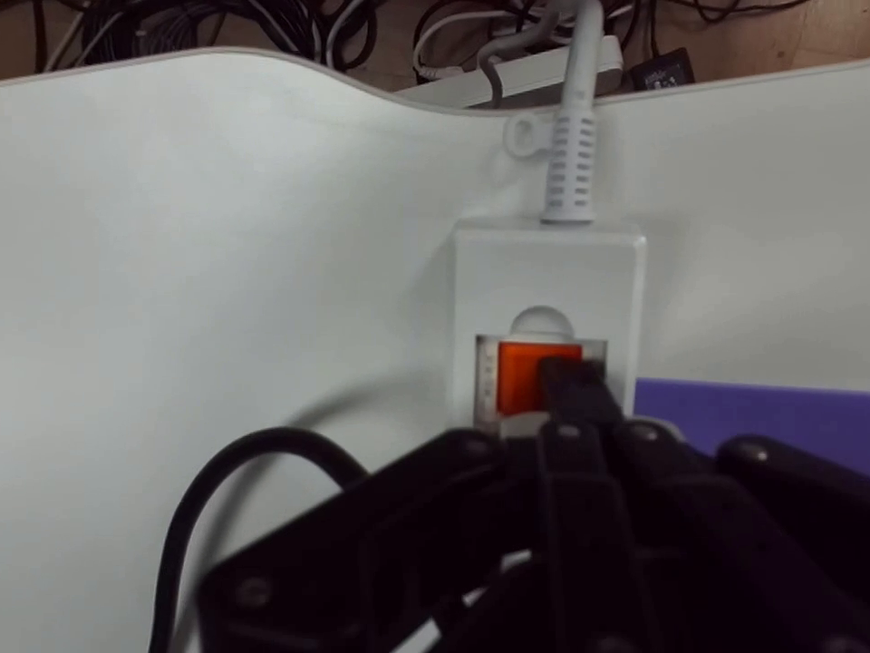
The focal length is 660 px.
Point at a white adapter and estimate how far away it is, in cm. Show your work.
Pixel: (549, 277)
Edges: (453, 323), (639, 328)
Apparent span = √((639 − 453)² + (328 − 323)²) = 186 px
Actual span ≈ 4.5 cm
Distance = focal length × actual span / apparent span = 660 × 4.5 / 186 = 16.0 cm
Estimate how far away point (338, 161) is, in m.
0.198
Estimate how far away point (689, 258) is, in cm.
19.6
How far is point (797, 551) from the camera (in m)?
0.088
